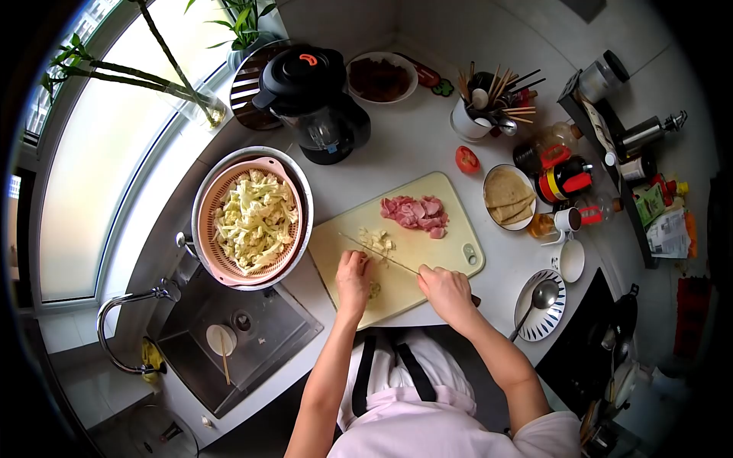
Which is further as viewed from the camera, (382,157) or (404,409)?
(382,157)

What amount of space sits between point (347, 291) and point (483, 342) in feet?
0.91

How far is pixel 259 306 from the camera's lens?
0.77 meters

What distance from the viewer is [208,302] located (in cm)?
76.7

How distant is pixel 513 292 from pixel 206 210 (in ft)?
2.79

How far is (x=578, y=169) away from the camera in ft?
1.30

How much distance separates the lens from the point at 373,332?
0.65 m

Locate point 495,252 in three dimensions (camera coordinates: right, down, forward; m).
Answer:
(0.349, 0.059, 0.566)

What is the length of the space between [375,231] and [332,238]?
0.10 meters

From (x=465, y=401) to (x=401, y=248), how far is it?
0.39 meters

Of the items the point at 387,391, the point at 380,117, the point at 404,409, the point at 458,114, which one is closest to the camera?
the point at 404,409

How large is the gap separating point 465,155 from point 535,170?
21.9cm

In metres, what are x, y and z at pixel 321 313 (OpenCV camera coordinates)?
(-0.117, 0.215, 0.577)

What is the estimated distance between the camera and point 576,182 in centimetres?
41.6

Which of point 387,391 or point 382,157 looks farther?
point 382,157

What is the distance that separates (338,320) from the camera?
0.45m

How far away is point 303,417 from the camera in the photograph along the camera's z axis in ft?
0.98

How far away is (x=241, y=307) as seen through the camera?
76.8cm

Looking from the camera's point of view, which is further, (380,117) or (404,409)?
(380,117)

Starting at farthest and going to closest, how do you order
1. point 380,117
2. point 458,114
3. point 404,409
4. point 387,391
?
point 380,117 → point 458,114 → point 387,391 → point 404,409

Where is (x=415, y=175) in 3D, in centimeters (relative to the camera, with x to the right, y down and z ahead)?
(12.1, -13.9, 56.8)

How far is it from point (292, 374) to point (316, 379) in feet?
0.75

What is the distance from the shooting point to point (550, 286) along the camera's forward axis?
506 millimetres
